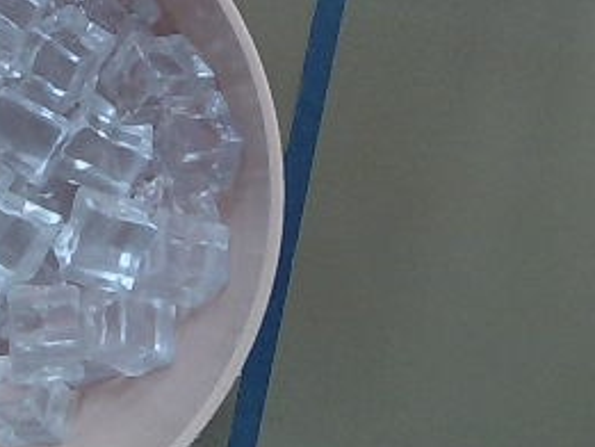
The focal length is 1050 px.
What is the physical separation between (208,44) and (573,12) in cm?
14.2

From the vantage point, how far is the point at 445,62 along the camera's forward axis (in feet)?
1.217

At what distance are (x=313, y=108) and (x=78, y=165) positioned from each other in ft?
0.308

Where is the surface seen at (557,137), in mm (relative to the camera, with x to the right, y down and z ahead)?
(90, -30, 376)

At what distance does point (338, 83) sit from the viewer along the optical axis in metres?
0.369

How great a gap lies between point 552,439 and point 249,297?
15.5 centimetres

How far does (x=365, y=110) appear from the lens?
370mm

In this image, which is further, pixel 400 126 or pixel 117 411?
pixel 400 126

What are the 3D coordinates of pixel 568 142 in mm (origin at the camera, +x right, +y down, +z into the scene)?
(94, -28, 376)

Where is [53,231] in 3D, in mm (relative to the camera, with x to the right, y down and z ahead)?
(-73, 2, 310)

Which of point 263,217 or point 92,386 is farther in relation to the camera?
point 92,386

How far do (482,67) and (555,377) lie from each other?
0.111 meters

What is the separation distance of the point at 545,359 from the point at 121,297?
15.6 cm

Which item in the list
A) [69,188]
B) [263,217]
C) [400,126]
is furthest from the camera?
[400,126]

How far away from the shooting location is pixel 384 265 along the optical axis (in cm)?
37.5

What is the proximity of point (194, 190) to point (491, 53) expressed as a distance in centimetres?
12.3

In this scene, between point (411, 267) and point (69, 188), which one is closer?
point (69, 188)

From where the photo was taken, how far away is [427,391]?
0.379m

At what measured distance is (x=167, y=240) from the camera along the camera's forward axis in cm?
31.0

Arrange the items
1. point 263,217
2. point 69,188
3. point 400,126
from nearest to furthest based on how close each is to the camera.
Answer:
point 263,217, point 69,188, point 400,126

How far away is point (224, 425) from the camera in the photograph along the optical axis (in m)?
0.375

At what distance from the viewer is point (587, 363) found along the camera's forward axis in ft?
1.254

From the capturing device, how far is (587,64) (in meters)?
0.374
